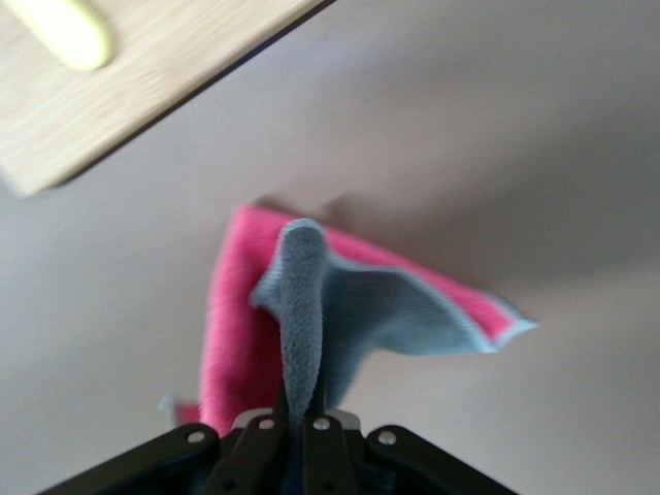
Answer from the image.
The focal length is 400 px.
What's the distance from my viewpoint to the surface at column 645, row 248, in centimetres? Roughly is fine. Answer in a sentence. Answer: The distance from the camera to the surface at column 645, row 248 is 20 cm.
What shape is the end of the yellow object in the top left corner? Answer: Rounded
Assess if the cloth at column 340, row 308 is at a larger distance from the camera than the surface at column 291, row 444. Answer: yes
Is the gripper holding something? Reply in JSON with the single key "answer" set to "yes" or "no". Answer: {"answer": "yes"}
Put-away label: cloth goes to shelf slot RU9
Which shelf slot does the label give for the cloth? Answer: Shelf slot RU9
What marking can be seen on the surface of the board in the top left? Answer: It has a light wood-grain pattern of fine streaks.
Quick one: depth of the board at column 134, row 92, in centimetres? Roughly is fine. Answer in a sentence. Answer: Looking through the camera, the board at column 134, row 92 is about 18 cm away.
